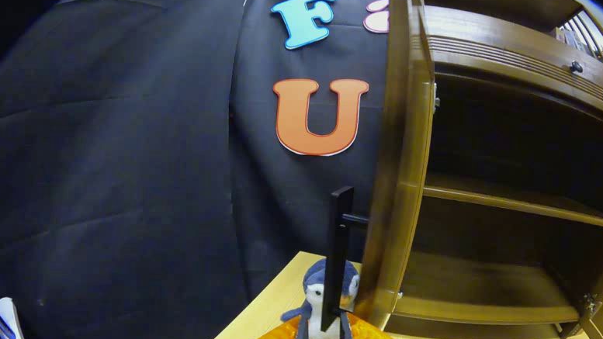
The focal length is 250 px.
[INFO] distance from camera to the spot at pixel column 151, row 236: 554 millimetres.
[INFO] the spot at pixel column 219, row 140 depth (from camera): 707 millimetres.
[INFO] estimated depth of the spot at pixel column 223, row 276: 756 millimetres.
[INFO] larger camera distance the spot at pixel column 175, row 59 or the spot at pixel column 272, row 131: The spot at pixel column 272, row 131.
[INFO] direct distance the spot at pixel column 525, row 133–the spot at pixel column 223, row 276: 1119 millimetres.
